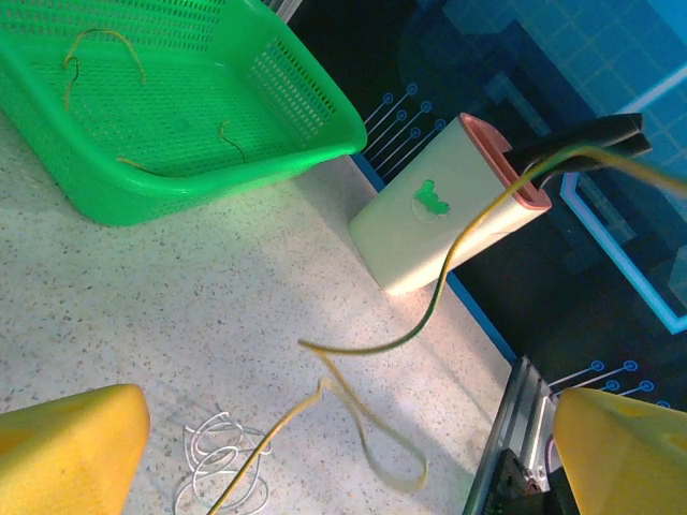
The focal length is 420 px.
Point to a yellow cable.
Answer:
[452,251]

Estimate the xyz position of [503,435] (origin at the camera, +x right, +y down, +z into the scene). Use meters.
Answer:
(0.206, 0.229, 0.533)

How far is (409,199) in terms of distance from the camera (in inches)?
19.37

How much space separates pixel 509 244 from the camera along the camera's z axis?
656 mm

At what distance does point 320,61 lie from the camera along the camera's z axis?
0.730 m

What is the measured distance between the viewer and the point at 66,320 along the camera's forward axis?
0.912 feet

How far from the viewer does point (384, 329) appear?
1.627 feet

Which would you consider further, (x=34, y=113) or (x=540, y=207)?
(x=540, y=207)

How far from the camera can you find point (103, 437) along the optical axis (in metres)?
0.079

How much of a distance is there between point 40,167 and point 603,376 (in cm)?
76.0

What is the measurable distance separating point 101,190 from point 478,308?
1.937ft

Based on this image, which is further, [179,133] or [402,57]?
[402,57]

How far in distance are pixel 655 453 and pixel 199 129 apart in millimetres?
486

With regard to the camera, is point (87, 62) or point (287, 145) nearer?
point (87, 62)

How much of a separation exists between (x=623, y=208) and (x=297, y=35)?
23.31 inches

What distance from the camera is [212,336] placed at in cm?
34.3

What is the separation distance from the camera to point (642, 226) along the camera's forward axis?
56.3cm

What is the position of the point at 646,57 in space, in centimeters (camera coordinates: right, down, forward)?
(37.4, -24.6, 51.0)
